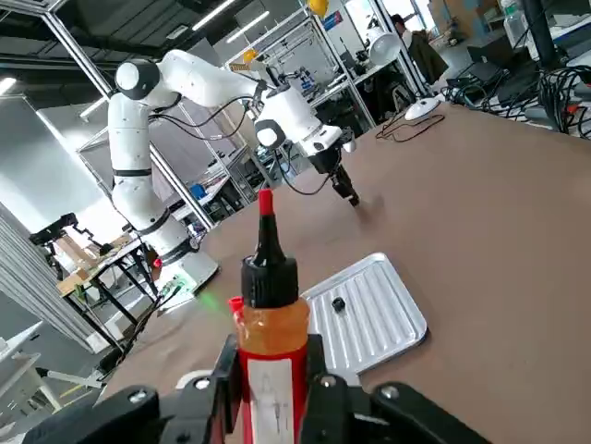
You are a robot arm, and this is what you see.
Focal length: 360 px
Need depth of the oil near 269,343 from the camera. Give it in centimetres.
12.5 cm.
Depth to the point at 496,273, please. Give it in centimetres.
49.4 cm.
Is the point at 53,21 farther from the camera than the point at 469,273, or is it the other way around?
The point at 53,21.
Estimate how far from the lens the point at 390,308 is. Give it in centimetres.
54.7 cm.
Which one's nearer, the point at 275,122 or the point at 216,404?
The point at 216,404.
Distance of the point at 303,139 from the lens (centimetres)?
85.0 cm.
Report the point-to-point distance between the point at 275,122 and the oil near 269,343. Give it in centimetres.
78.3 cm.
